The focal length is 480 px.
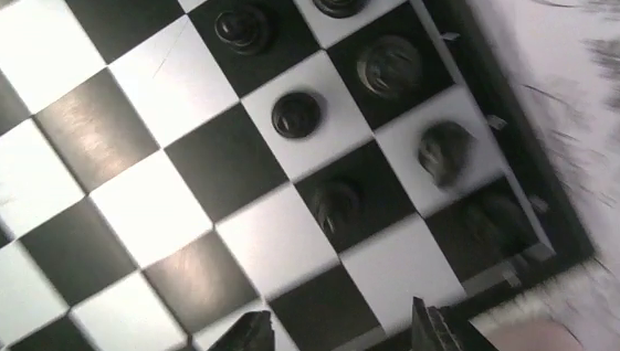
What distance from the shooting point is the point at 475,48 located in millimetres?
144

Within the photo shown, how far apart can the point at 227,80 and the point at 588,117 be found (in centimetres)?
12.6

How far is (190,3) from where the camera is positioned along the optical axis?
15.0 cm

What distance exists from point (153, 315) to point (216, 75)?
0.294ft

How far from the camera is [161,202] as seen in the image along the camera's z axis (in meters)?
0.166

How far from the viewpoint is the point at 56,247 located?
0.570 ft

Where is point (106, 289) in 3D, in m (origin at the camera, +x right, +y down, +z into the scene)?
(-0.073, 0.041, 0.176)

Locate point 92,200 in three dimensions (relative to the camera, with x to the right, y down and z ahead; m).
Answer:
(-0.074, 0.008, 0.168)

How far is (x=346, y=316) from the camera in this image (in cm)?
16.9

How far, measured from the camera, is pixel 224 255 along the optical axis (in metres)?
0.168

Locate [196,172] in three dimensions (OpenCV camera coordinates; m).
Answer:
(-0.038, -0.001, 0.162)

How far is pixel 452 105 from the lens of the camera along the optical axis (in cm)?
14.8

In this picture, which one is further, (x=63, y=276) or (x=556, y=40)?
(x=63, y=276)

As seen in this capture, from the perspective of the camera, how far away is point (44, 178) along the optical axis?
6.62 inches

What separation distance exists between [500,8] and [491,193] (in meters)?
0.063

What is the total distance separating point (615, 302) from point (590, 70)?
90 mm

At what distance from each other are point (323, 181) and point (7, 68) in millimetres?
110

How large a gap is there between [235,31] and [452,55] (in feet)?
0.218

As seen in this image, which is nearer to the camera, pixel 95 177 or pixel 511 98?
pixel 511 98

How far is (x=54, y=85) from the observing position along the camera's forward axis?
160 mm
